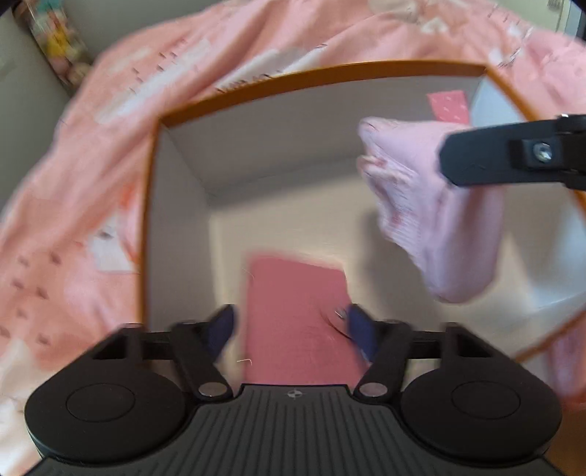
Question: depth of point 183,122
Answer in m. Tell me briefly.
Answer: Roughly 0.189 m.

Question: Please identify which of point 412,114 and point 360,78 is nearest the camera. Tell me briefly.
Answer: Should be point 360,78.

Question: Estimate how far point 404,183 lies from point 360,78 in the physical scene. Answer in m. Tell me briefly.
Answer: About 0.124 m, straight-line.

Question: how much further back is point 328,123 compared to point 404,183
Answer in m. Tell me briefly.
Answer: By about 0.109 m.

Question: How far is it from point 328,123 over to point 183,122? Answer in m. Tell me briefly.
Answer: Roughly 0.125 m.

